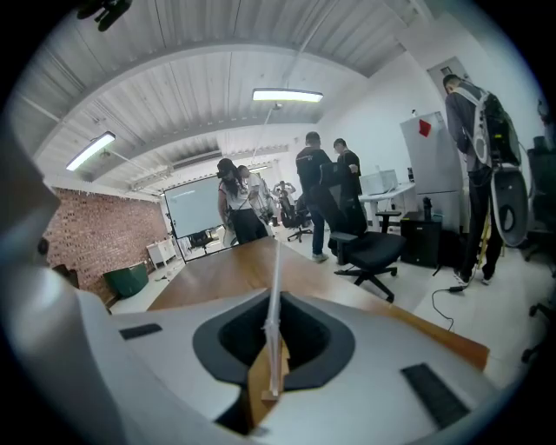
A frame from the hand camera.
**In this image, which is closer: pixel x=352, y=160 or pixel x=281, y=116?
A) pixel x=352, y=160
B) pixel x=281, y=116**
A) pixel x=352, y=160

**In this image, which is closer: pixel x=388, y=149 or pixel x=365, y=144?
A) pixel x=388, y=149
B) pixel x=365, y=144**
A) pixel x=388, y=149

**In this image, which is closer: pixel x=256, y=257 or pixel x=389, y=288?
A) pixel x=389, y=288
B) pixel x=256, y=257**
B) pixel x=256, y=257

